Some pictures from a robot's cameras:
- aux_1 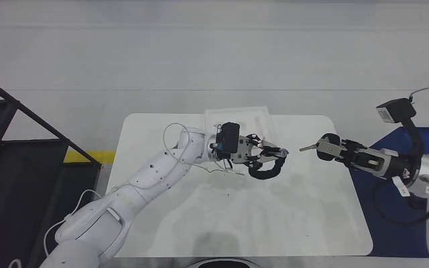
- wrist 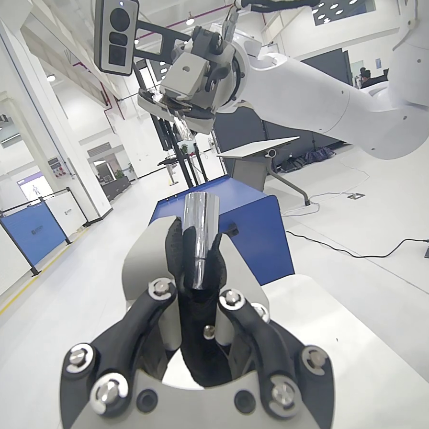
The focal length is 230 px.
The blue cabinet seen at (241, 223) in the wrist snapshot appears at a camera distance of 25 inches.
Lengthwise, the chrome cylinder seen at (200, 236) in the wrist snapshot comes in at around 2 inches.
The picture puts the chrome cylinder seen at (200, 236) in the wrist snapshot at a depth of 5 inches.
